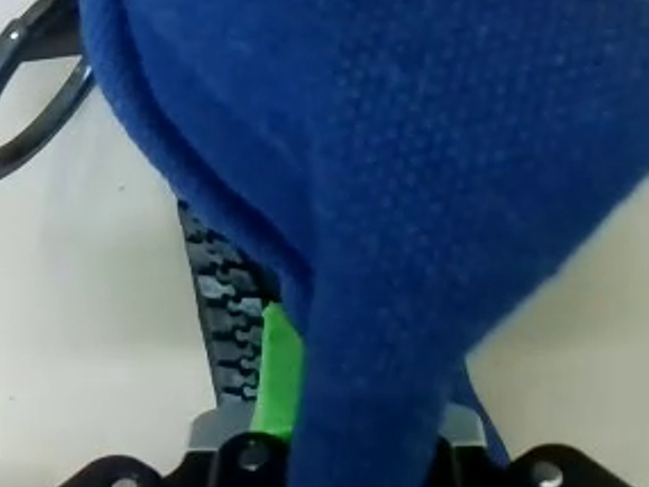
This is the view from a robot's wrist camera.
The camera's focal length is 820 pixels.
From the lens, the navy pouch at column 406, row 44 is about 0.073 m away.
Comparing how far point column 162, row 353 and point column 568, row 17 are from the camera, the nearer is point column 568, row 17.
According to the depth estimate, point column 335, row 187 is 0.076 m from the camera.
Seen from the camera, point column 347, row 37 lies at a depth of 0.073 m.
